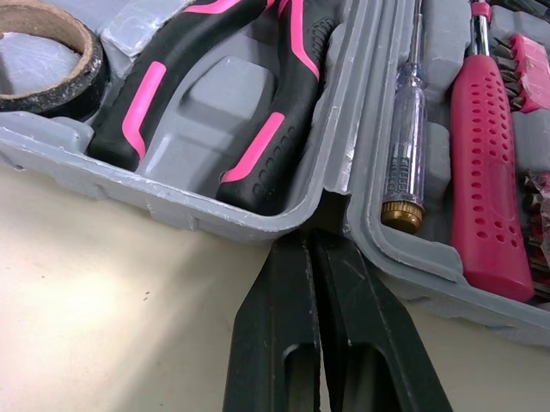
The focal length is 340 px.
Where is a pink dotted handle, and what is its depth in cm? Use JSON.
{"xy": [486, 164], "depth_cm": 10.2}
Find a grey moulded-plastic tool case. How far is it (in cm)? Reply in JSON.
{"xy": [155, 202], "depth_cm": 7.9}
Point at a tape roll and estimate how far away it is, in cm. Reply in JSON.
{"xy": [51, 51], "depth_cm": 9.5}
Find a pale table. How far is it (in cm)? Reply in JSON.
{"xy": [112, 318], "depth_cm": 8.7}
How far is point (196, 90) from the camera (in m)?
0.102
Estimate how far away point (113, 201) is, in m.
0.096
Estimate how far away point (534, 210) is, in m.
0.104
